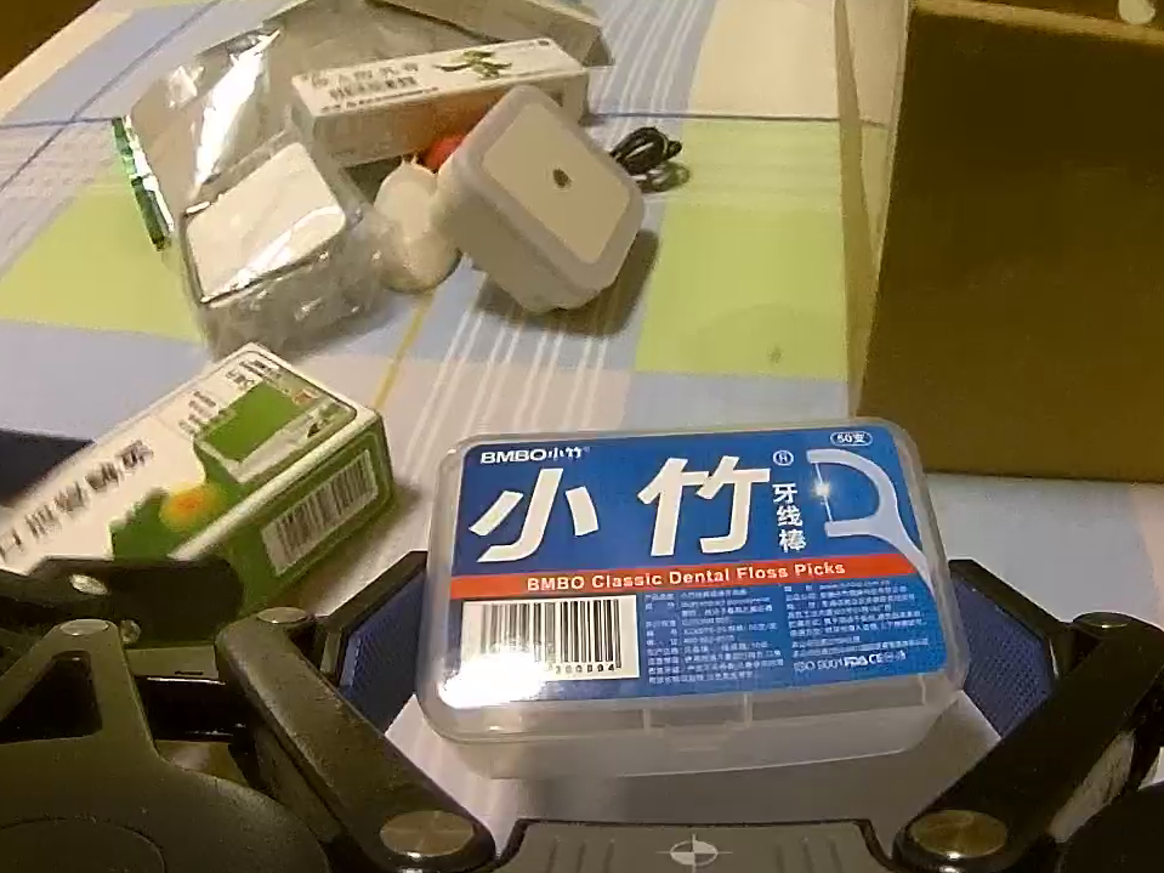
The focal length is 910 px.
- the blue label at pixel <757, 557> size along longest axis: 66 millimetres.
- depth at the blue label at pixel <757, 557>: 121 millimetres.
